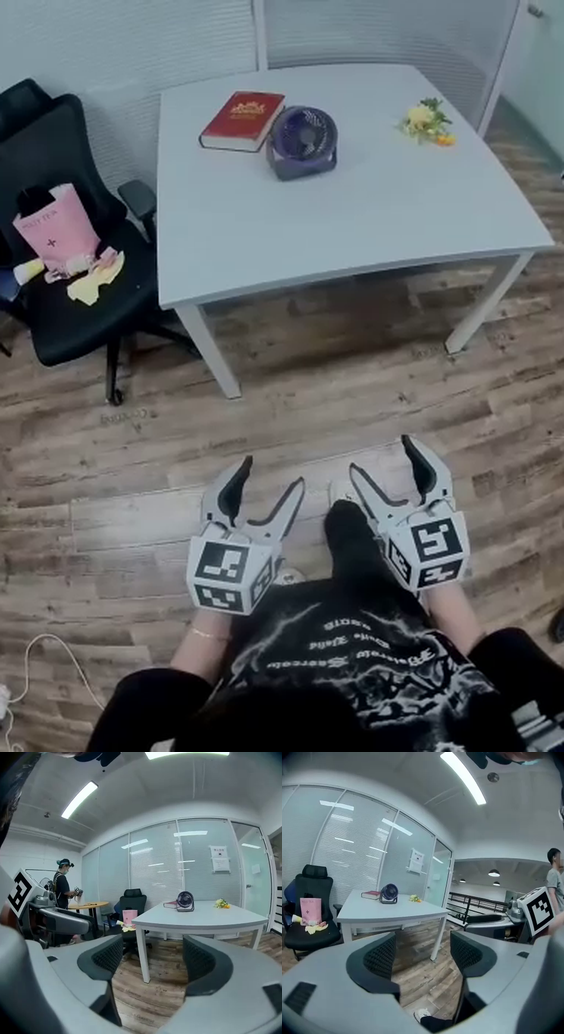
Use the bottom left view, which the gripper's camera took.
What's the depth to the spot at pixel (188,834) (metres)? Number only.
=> 1.236
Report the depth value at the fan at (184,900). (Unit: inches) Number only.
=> 27.8
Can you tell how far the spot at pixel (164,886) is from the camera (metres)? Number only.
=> 1.494
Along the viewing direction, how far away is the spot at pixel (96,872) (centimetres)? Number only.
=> 238.8
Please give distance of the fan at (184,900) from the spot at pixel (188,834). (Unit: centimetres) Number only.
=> 139.4
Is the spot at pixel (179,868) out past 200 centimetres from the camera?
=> no
